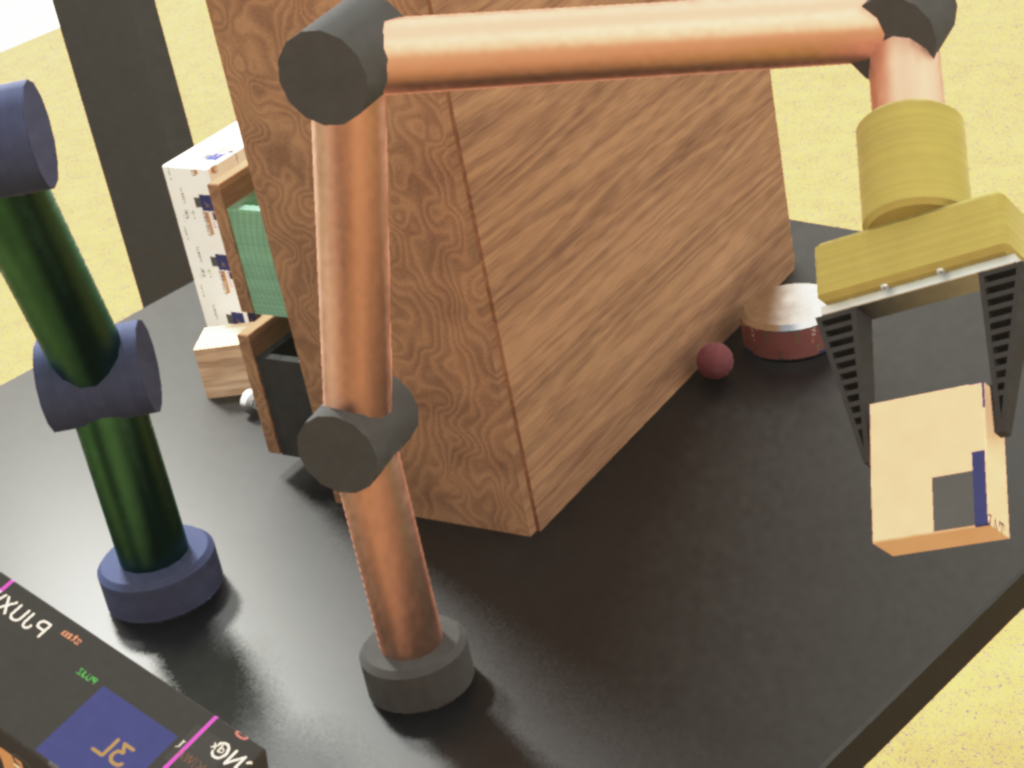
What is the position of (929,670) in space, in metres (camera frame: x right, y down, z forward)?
(0.262, 0.180, 1.233)

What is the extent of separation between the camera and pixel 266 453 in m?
1.645

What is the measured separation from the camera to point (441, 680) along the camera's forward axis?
1.271 metres

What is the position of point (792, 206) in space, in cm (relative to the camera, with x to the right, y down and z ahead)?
(58.7, -37.2, 411.0)

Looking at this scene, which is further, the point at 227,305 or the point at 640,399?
the point at 227,305

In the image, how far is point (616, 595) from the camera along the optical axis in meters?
1.361

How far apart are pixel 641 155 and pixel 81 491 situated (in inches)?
21.55

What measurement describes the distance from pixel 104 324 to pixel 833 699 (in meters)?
0.544

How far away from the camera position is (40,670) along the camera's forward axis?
0.779m

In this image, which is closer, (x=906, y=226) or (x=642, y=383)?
(x=906, y=226)

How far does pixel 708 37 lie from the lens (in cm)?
112.6

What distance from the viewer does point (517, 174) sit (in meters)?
1.378

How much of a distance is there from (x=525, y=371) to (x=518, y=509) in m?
0.105

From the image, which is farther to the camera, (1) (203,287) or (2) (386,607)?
(1) (203,287)

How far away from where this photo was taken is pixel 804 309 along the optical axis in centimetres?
162.1

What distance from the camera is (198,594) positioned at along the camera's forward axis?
143.9 cm

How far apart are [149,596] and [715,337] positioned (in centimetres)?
53.1

